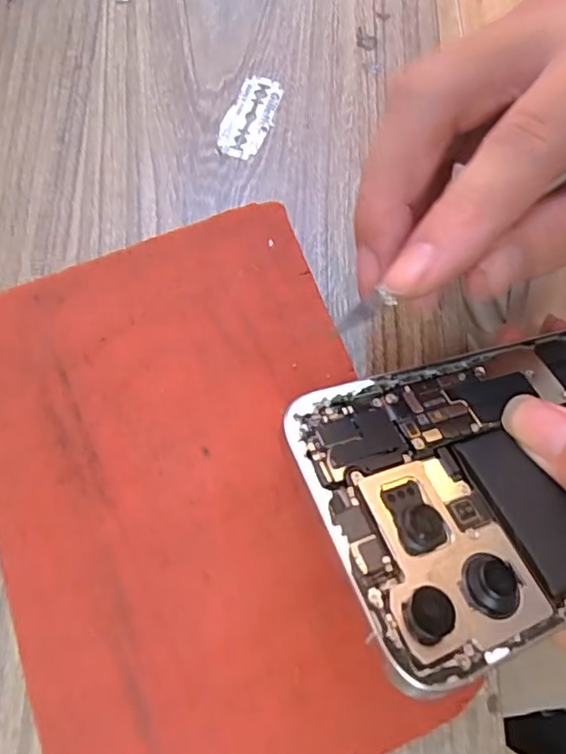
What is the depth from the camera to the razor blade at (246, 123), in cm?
25.9
